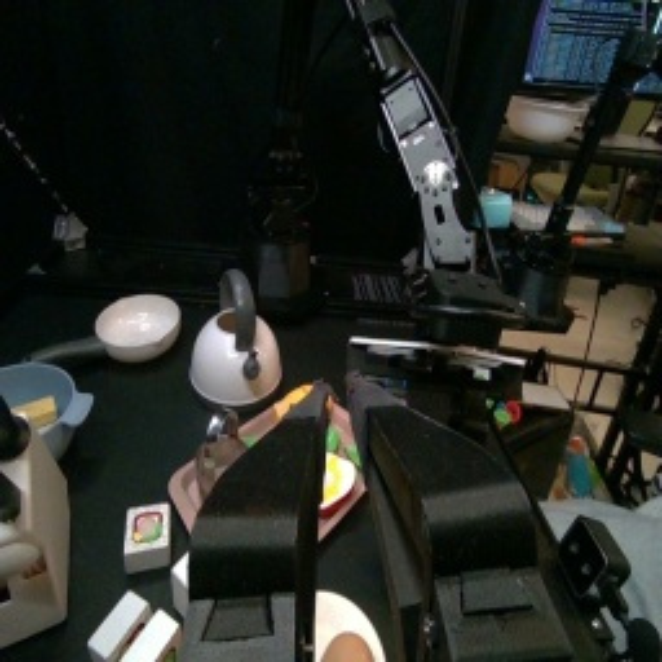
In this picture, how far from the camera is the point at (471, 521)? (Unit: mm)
The point at (471, 521) sits 71 mm from the camera.
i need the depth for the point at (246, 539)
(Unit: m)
Along the camera's viewing axis, the point at (246, 539) is 0.070 m out.
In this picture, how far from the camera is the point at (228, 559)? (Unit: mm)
Along the camera's viewing axis, the point at (228, 559) is 69 mm out.
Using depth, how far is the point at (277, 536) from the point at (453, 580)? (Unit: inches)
The segment joining the point at (277, 536) and the point at (453, 580) has a length of 1.2 in.
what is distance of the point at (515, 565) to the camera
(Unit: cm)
The camera sees the point at (515, 565) at a depth of 7.1 cm.
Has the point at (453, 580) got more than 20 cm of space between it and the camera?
no
